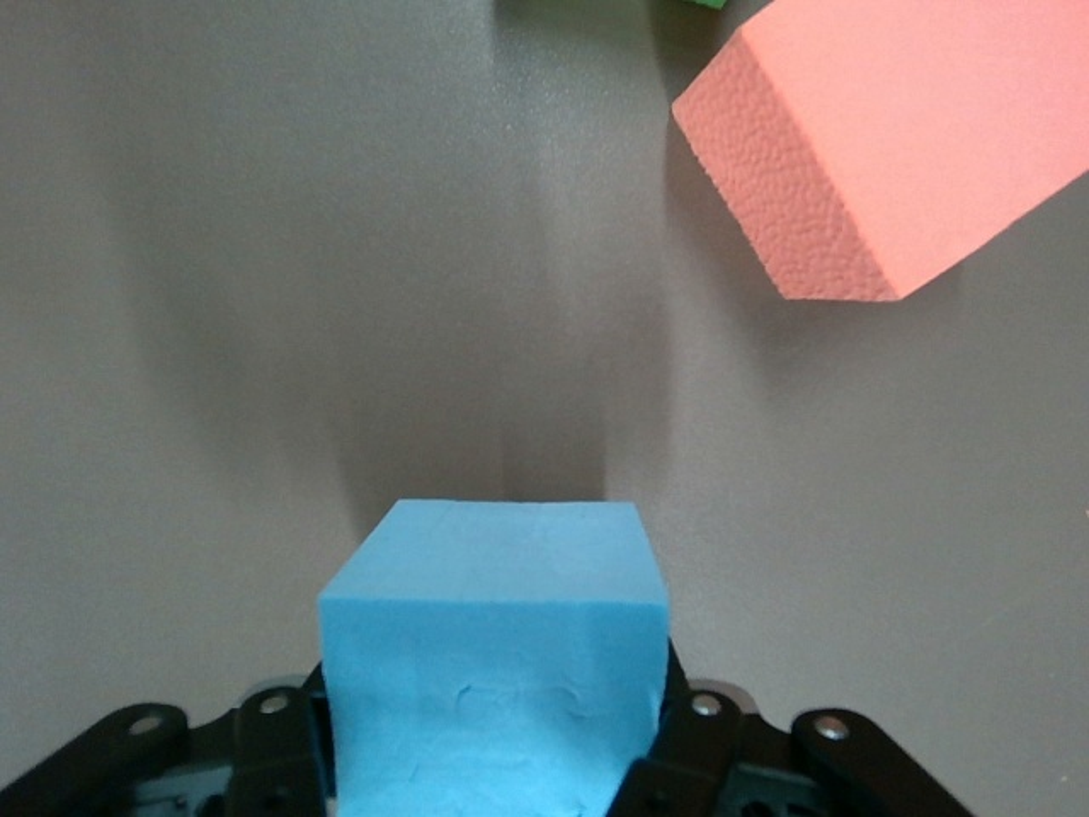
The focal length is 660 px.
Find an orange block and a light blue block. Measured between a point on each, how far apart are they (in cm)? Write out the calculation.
Orange block: at (872, 137), depth ~ 12.1 cm
Light blue block: at (497, 630), depth ~ 10.9 cm
Offset across the image ~ 11.1 cm
Depth offset = 12.1 - 10.9 = 1.2 cm
Distance = sqrt(offset across the image**2 + depth offset**2) = sqrt(11.1**2 + 1.2**2) = 11.2 cm
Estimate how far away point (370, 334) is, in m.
0.182
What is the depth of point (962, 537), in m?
0.200
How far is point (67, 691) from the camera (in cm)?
19.6
